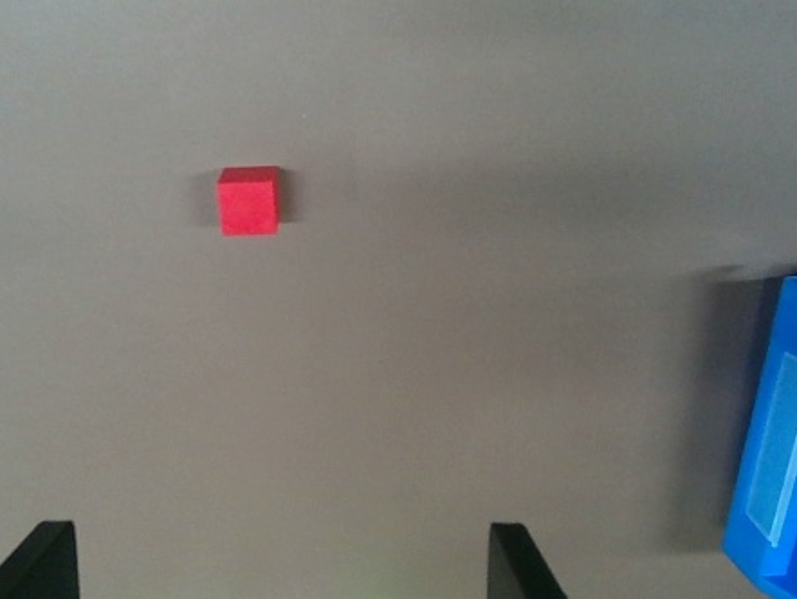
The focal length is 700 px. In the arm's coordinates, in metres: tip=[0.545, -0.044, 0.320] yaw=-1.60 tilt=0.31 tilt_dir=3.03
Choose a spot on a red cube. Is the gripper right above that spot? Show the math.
Red cube: at (247, 188)
Spot straight below the gripper: (324, 207)
Offset right in the picture: about -0.045 m
Offset up in the picture: about 0.022 m
Picture right, in the arm's axes = (cos(yaw), sin(yaw)) = (cos(-1.60), sin(-1.60)) = (-0.029, -1.000)
Picture up, in the arm's axes = (-sin(yaw), cos(yaw)) = (1.000, -0.029)
Move = offset right * picture right + offset up * picture up = -0.045 * (-0.029, -1.000) + 0.022 * (1.000, -0.029) = (0.023, 0.044) m
Target = tip + move = (0.545, -0.044) + (0.023, 0.044) = (0.568, 0.000) m
Length of the move = sqrt(0.023^2 + 0.044^2) = 0.050 m
Lined up (within 0.02 m)? 0.050 >= 0.02, so no
